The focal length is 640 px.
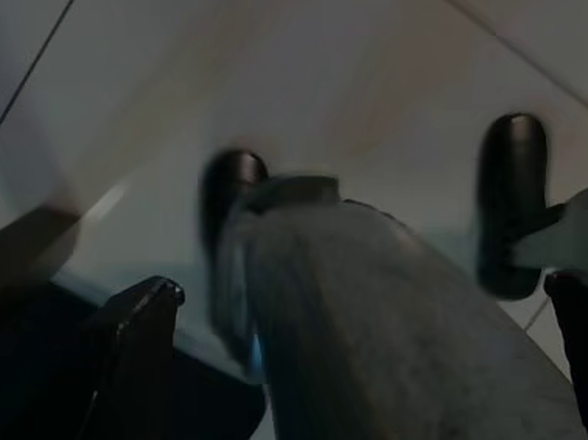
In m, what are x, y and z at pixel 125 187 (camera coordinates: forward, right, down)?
(0.624, -0.165, -0.032)

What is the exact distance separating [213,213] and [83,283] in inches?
5.70

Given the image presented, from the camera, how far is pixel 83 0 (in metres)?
0.585

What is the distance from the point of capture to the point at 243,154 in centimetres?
60.3

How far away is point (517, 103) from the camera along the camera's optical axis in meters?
0.644

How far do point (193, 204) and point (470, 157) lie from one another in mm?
283

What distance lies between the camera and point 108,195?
2.049 ft

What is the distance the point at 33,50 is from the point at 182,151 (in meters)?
0.166

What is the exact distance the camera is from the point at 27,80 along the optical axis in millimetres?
596

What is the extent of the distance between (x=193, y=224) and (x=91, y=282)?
0.379 feet

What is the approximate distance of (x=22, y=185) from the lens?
612mm

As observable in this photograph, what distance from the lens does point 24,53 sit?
23.29 inches

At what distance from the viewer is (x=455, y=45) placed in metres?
0.630

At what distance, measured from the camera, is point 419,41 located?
2.041 feet

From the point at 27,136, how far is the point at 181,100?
0.492 ft

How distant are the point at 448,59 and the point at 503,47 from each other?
5.9cm

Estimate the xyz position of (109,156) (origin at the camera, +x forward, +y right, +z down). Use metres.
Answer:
(0.617, -0.179, -0.062)

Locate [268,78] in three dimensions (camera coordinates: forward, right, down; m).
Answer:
(0.610, -0.025, -0.137)
